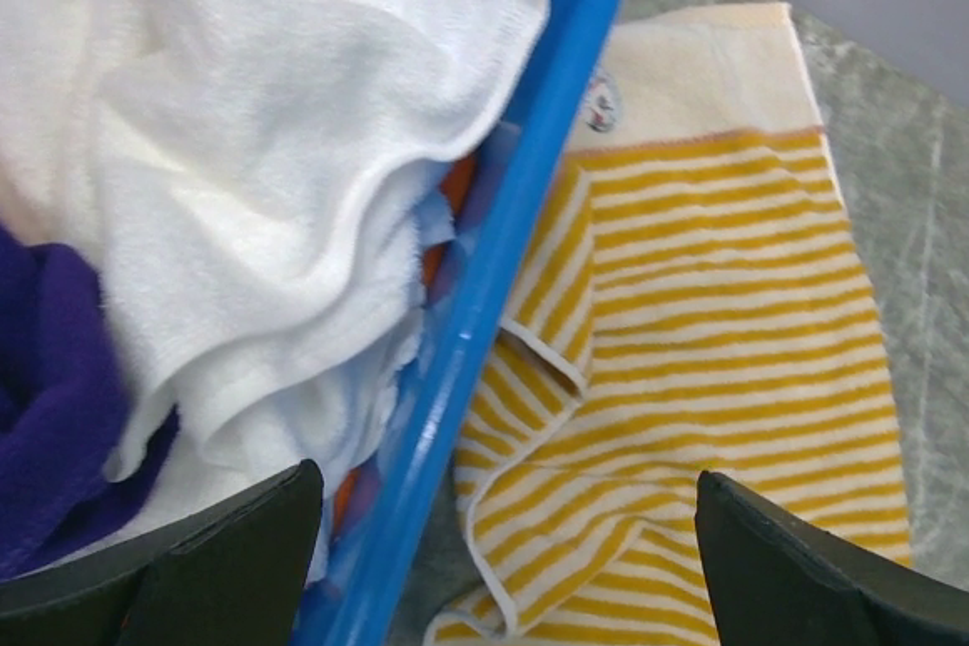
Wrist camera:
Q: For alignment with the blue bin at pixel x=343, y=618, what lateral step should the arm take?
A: 2.3 inches to the left, more or less.
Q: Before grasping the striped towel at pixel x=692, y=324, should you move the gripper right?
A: yes
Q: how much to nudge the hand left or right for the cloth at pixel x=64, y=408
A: Just about 4.2 inches to the left.
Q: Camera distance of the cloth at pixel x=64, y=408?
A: The cloth at pixel x=64, y=408 sits about 6.1 inches away.
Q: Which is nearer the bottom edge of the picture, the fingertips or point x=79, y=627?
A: Point x=79, y=627 is closer to the bottom edge than the fingertips.
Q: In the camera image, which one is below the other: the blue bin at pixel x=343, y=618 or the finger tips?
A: The blue bin at pixel x=343, y=618 appears below the finger tips in the camera image.
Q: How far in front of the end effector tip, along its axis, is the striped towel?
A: It's 8.5 inches.
